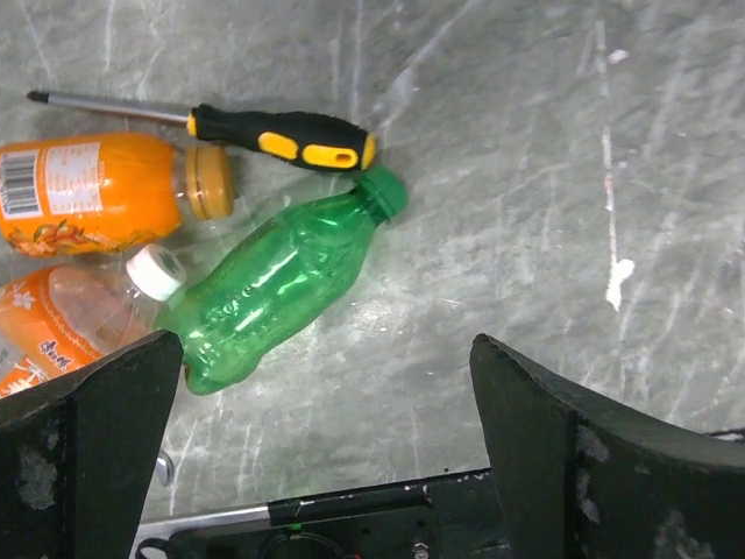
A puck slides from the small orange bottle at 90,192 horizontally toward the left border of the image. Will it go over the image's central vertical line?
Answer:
no
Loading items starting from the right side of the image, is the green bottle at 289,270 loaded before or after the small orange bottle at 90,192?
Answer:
before
